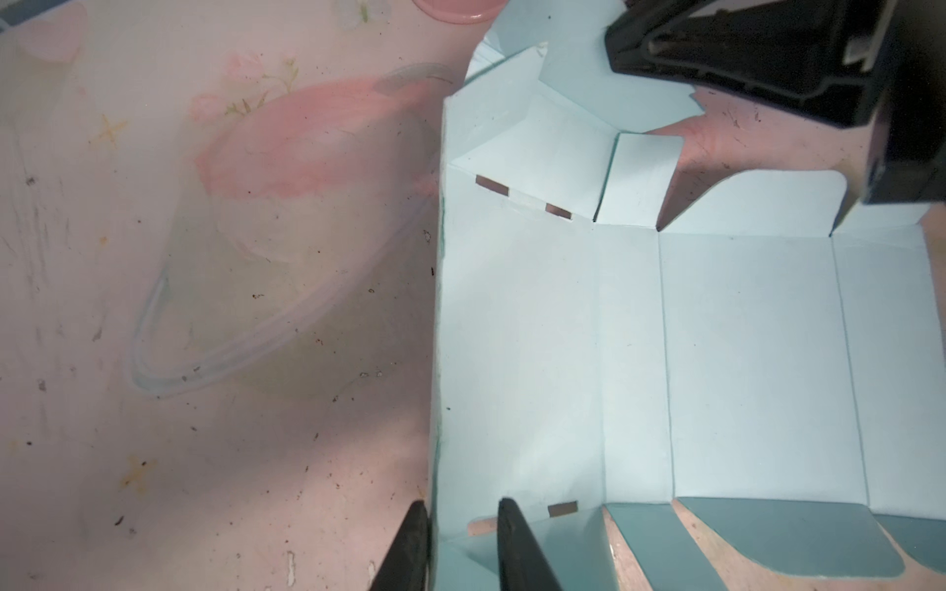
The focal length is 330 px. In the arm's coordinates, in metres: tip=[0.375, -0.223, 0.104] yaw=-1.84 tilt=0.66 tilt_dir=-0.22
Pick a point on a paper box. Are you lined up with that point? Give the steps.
Paper box: at (711, 362)
Going straight down, the gripper lands at: (462, 452)
Gap right in the picture: about 0.141 m
Gap up in the picture: about 0.046 m
Picture right, in the arm's axes = (cos(yaw), sin(yaw)) = (cos(-1.84), sin(-1.84)) = (-0.266, -0.964)
Picture up, in the arm's axes = (-sin(yaw), cos(yaw)) = (0.964, -0.266)
Move = gap right * picture right + gap up * picture up = 0.141 * (-0.266, -0.964) + 0.046 * (0.964, -0.266) = (0.007, -0.148) m
New position = tip + move = (0.375, -0.223) + (0.007, -0.148) = (0.382, -0.371) m
Distance to move = sqrt(0.007^2 + (-0.148)^2) = 0.148 m
Lined up (within 0.02 m)? 0.148 >= 0.02, so no
